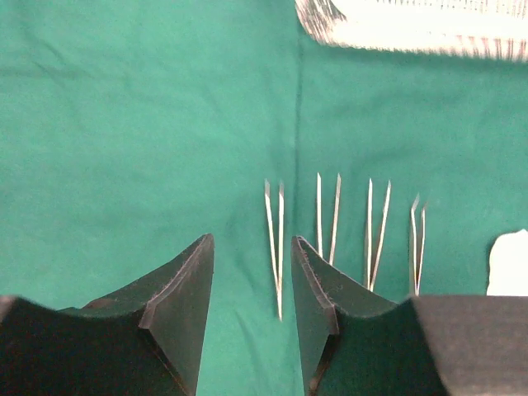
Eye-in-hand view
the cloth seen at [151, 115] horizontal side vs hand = Left.
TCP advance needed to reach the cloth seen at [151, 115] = 11.5 centimeters.
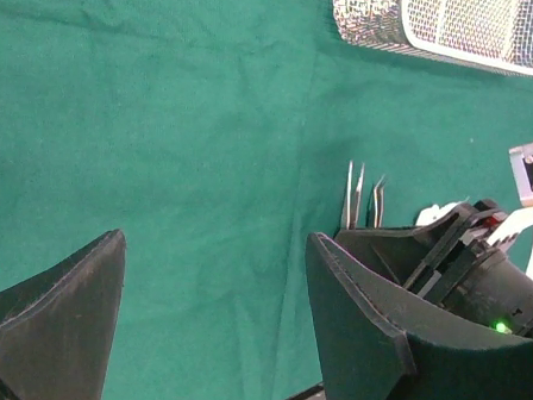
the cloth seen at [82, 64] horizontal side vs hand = Left.
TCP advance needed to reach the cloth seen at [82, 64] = 12.7 centimeters.
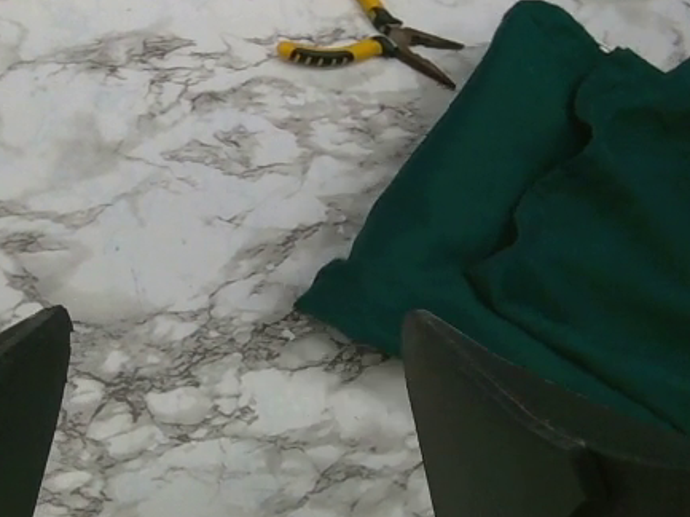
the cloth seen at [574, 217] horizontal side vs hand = Right.
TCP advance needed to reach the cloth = 20.4 centimeters.
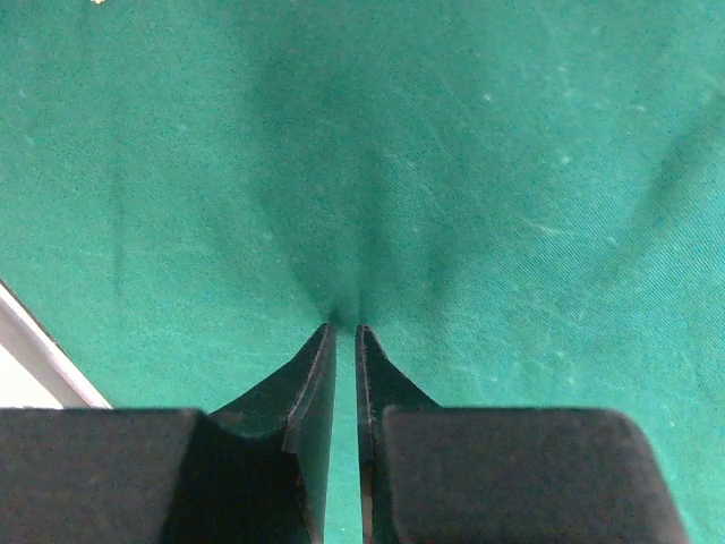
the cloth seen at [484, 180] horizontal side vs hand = Right.
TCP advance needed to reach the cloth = 2.1 centimeters.
